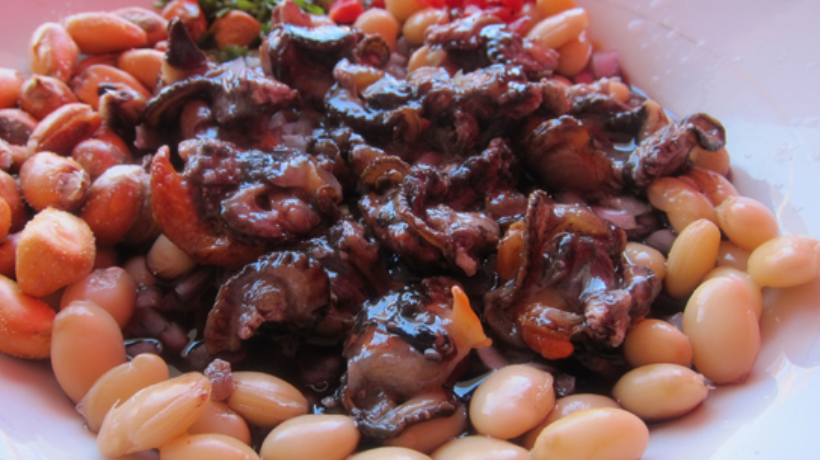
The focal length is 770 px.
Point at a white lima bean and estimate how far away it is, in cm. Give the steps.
Position in the image: (591, 445)
Edge pixels: (533, 459), (648, 432)
Apparent span = √((648 − 533)² + (459 − 432)²) = 118 px
Physical span ≈ 1.9 cm
Depth = focal length × physical span ÷ apparent span = 770 × 1.9 ÷ 118 = 12.4 cm
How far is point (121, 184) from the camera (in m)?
0.159
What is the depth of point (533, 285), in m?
0.147
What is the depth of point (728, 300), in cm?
14.2
